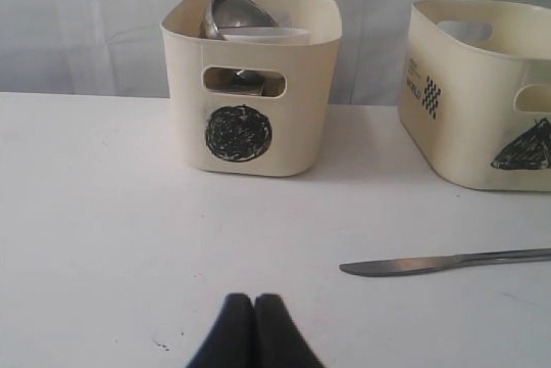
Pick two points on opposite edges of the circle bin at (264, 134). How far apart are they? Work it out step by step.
Real size ≈ 18.6 cm
Edge pixels: (168, 76), (329, 86)
Size in pixels = √((329 - 168)² + (86 - 76)²) = 161 px
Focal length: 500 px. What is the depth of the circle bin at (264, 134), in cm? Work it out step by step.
Distance = focal length · real size / size in pixels = 500 · 18.6 / 161 = 57.8 cm
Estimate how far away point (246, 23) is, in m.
0.67
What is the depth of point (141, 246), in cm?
47.3
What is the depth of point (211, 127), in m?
0.58
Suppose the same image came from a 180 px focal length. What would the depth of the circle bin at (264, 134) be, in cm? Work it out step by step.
Distance = focal length · real size / size in pixels = 180 · 18.6 / 161 = 20.8 cm
